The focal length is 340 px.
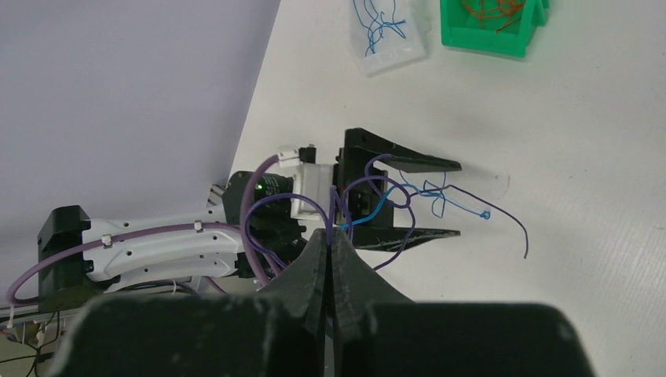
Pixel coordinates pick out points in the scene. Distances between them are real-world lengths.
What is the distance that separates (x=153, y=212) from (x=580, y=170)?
0.847 m

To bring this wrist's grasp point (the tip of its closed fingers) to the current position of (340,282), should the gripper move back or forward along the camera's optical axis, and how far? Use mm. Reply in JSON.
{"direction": "back", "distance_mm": 64}

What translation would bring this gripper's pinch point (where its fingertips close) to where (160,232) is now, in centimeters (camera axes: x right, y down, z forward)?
(-18.6, 2.6, 21.7)

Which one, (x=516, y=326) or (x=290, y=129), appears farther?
(x=290, y=129)

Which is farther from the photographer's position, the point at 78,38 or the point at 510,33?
the point at 78,38

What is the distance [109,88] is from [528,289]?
78.2cm

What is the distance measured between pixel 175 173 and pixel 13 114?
302mm

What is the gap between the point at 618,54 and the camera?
399 millimetres

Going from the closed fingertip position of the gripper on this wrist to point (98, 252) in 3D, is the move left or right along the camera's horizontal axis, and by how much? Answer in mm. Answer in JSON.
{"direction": "left", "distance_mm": 232}

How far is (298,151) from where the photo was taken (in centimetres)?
29.5

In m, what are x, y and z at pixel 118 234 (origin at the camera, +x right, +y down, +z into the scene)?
(-0.223, 0.044, 0.349)

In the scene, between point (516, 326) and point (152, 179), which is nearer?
point (516, 326)

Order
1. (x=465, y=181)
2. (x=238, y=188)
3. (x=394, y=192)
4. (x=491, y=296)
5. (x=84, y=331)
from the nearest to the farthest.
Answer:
(x=84, y=331)
(x=238, y=188)
(x=491, y=296)
(x=465, y=181)
(x=394, y=192)

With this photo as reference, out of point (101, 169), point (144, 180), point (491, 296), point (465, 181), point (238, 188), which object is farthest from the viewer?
point (144, 180)

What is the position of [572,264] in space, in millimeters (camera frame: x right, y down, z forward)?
(291, 89, 410)

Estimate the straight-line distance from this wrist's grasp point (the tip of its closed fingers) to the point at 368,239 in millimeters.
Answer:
183

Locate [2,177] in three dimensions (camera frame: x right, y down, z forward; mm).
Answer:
(-586, -24, 596)

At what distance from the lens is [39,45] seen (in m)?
0.552

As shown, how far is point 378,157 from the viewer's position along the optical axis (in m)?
0.345

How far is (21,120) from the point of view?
574 millimetres

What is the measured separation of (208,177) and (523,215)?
2.351ft

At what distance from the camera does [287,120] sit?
0.743 metres

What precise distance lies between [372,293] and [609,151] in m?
0.454

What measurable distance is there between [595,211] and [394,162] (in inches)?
10.08

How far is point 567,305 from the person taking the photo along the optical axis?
410 millimetres

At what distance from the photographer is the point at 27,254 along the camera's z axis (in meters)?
0.675

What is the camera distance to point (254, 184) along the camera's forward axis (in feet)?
1.135
